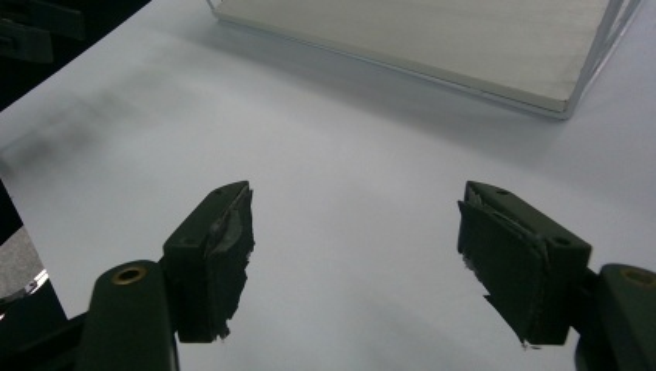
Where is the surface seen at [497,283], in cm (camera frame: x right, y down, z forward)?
(4.2, 2.4, 8.3)

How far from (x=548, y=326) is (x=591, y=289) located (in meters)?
0.011

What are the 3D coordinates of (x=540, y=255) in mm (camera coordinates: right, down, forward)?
(43, 14, 68)

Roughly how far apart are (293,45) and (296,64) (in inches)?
1.22

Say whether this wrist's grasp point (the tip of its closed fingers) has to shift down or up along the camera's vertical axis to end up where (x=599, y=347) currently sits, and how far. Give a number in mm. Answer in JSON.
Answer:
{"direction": "down", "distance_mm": 23}

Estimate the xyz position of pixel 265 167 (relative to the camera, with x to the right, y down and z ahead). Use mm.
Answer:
(-49, -14, 265)

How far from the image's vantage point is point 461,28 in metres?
0.263

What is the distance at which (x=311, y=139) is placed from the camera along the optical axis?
267 mm

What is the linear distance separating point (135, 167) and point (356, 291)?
0.789 ft

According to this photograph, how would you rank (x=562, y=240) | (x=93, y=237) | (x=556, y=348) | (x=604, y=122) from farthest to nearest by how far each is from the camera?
(x=93, y=237) > (x=604, y=122) > (x=556, y=348) > (x=562, y=240)

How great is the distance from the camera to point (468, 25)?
0.861 feet

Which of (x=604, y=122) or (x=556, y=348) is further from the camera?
(x=604, y=122)

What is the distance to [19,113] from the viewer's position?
43.5 cm

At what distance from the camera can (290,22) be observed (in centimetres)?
34.1

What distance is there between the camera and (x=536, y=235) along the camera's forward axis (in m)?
0.070

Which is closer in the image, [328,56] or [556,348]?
[556,348]

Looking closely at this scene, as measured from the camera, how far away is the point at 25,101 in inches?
17.64

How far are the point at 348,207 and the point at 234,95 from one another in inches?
7.08

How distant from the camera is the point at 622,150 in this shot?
0.191 m

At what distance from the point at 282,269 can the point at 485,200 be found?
153mm

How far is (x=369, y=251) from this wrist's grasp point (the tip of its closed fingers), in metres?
0.099

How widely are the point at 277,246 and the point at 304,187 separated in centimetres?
4.6

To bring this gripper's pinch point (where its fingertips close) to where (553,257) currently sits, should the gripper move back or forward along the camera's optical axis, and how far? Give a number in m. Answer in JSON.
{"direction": "back", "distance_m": 0.046}

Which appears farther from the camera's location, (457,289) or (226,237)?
(457,289)

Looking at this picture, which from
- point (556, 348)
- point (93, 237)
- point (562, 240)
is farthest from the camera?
point (93, 237)

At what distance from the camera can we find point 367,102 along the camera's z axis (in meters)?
0.271

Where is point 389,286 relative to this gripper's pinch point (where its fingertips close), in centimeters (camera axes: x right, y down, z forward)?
(2.6, 5.1, 7.7)
